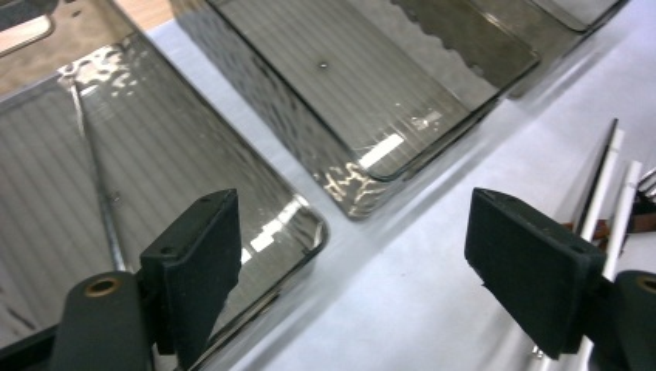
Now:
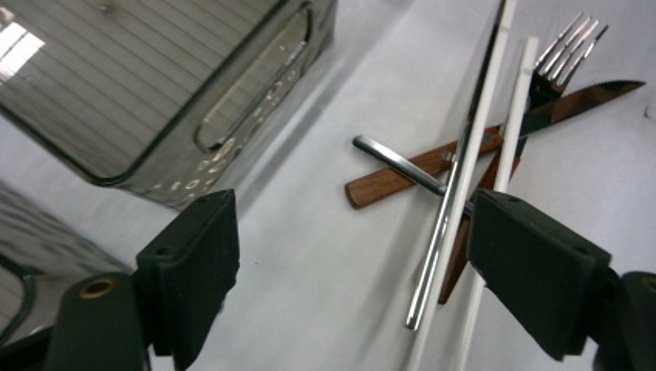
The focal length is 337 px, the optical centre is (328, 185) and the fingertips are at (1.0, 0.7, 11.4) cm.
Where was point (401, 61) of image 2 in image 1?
[529, 153]
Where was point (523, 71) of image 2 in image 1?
[628, 185]
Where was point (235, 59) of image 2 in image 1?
[454, 130]
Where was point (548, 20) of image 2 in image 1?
[647, 151]
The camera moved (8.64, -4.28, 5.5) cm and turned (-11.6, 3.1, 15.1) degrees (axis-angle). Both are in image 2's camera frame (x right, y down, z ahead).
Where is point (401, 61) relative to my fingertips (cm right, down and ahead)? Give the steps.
Same point in image 1: (529, 153)
Lens distortion: small
Without the rotation = (529, 153) rotated by (11.6, -3.1, -15.1) degrees = (491, 33)
Disparity in x = 491 − 401 = 90 px
Pixels from centre = 491 − 328 = 163 px
Depth = (focal length × move right − pixels from centre × move ahead) / disparity = (337 × 8.64 − 163 × 5.5) / 90 = (2911.68 − 896.5) / 90 = 2015.18 / 90 = 22.4 cm
Right of the camera = (x − centre x) × depth / focal length = (401 − 328) × 22.4 / 337 = 4.9 cm
Down from the camera = (y − centre y) × depth / focal length = (61 − 185) × 22.4 / 337 = -8.2 cm
From the fingertips = (right, down, depth) − fingertips = (4.9, -8.2, 22.4) − (1.0, 0.7, 11.4) = (3.9, -8.9, 11.0) cm
Between the fingers? no
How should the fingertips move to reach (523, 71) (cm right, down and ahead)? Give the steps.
Same point in image 1: (628, 185)
Lens distortion: small
Without the rotation = (628, 185) rotated by (11.6, -3.1, -15.1) degrees = (590, 42)
Disparity in x = 590 − 523 = 67 px
Pixels from centre = 590 − 328 = 262 px
Depth = (focal length × move right − pixels from centre × move ahead) / disparity = (337 × 8.64 − 262 × 5.5) / 67 = (2911.68 − 1441) / 67 = 1470.68 / 67 = 22.0 cm
Right of the camera ≈ 13.0 cm
Down from the camera ≈ -7.5 cm
From the fingertips = (right, down, depth) − fingertips = (13.0, -7.5, 22.0) − (1.0, 0.7, 11.4) = (12.0, -8.2, 10.6) cm
Between the fingers? no
